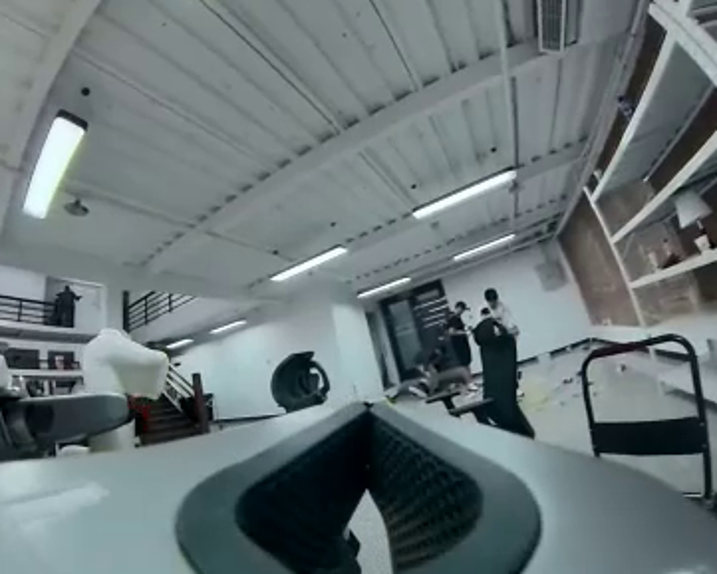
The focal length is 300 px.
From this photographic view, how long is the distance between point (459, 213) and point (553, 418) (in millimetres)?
2870

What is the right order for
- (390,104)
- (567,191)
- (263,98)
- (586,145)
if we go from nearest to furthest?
(263,98)
(390,104)
(586,145)
(567,191)

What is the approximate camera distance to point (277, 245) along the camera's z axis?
155.07 inches

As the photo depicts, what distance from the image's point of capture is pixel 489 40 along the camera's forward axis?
1.54m

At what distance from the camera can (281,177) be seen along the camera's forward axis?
246.6cm

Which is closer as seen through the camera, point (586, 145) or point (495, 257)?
point (586, 145)

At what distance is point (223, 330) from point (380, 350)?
9.679ft

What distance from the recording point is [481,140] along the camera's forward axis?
2.67m

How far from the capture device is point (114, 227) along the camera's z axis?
2579 millimetres

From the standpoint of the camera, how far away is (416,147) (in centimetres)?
261.3

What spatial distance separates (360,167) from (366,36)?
52.43 inches

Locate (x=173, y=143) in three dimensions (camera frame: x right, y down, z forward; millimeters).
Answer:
(-1385, -1027, 1883)

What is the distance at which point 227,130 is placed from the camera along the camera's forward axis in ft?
6.29

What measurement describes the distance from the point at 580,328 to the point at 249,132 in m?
5.36

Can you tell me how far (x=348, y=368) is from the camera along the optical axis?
14.774ft

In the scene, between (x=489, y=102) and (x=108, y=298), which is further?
(x=108, y=298)

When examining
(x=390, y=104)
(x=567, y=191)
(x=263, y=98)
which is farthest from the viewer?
(x=567, y=191)

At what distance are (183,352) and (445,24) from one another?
263.94 inches

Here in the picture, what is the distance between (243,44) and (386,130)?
1.14 m

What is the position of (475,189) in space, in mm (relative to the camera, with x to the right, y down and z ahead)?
(1172, -965, 2758)

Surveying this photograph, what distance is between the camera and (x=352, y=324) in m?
4.88

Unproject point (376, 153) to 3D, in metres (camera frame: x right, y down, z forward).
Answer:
(0.159, -1.229, 2.593)

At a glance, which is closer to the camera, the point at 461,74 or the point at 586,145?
the point at 461,74
